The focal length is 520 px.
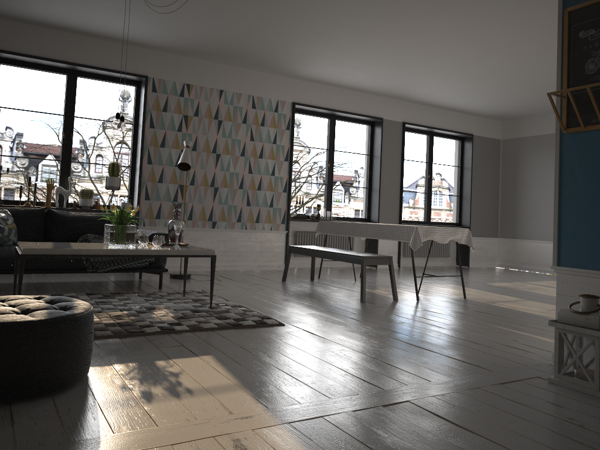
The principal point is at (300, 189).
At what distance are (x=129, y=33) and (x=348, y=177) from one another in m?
41.0

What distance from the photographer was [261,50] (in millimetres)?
6851

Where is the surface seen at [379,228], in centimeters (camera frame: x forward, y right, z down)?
(594, 92, 44)

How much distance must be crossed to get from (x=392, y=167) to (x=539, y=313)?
456 centimetres

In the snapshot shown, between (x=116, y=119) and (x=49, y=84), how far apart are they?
113 feet

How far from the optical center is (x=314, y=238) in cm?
857

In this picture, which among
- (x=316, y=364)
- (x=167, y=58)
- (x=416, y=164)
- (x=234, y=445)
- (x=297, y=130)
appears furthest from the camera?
(x=416, y=164)

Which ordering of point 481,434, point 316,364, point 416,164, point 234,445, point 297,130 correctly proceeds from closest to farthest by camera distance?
point 234,445 < point 481,434 < point 316,364 < point 297,130 < point 416,164

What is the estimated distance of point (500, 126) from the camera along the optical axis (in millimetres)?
10737

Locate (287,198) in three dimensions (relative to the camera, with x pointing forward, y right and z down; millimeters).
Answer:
(8091, -187, 137)

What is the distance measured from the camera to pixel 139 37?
6.59 meters

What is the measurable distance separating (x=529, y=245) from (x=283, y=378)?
8646mm

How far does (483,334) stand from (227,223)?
4456 mm

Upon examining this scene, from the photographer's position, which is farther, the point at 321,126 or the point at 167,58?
the point at 321,126

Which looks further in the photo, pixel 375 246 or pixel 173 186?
pixel 375 246

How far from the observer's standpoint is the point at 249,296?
5.23 m

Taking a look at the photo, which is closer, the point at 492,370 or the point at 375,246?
the point at 492,370

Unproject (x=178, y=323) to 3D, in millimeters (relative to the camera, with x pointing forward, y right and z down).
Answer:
(3677, -862, 952)

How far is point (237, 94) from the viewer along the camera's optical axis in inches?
303

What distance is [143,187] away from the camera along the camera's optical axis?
6.97 meters

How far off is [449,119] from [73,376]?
886cm

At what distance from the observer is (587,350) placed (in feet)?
8.71

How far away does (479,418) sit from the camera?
220 cm
